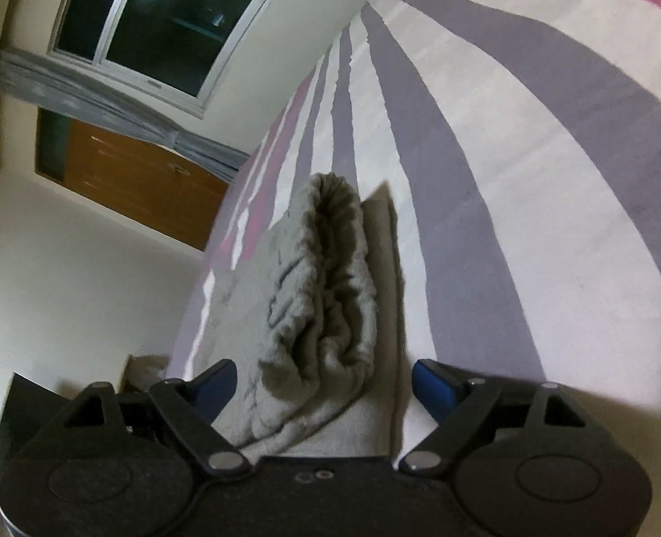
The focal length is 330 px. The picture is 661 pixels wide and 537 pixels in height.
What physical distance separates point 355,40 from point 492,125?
60.1cm

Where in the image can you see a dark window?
(155, 40)

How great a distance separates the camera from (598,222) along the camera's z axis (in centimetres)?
8.7

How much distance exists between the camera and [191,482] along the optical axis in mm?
46

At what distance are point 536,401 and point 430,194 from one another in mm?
135

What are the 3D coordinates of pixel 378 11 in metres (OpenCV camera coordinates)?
(0.105, -0.573, 0.563)

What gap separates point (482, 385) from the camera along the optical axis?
0.084m

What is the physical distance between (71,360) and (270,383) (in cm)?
243.9

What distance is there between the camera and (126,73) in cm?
161.1

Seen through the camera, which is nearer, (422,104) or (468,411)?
(468,411)

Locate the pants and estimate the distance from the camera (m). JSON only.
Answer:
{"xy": [329, 287], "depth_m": 0.174}

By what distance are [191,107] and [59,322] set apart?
1762 millimetres

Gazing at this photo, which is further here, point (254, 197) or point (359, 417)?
point (254, 197)

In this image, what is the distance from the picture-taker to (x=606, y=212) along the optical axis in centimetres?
8.5

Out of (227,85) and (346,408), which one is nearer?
(346,408)

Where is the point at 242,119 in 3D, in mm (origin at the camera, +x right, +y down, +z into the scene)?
(-545, -948, 1881)

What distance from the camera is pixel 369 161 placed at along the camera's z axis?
0.265 meters

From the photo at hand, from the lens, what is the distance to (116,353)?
196.1 centimetres

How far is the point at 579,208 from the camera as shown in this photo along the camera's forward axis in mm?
96
